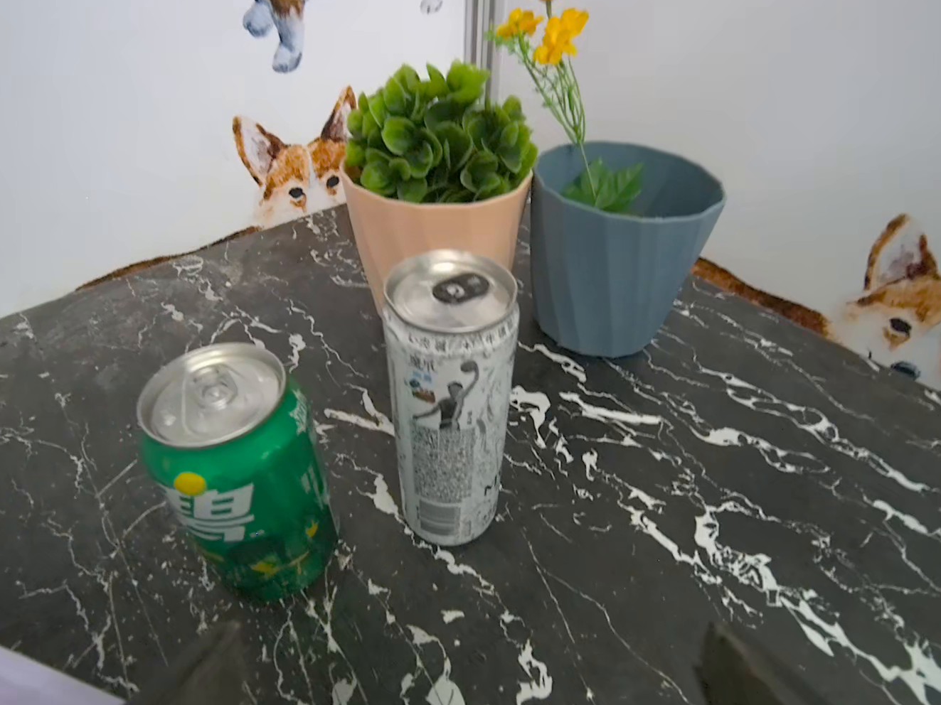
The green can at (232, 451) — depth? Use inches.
Close to 7.0 inches.
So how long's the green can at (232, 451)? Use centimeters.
About 11.8 centimeters.
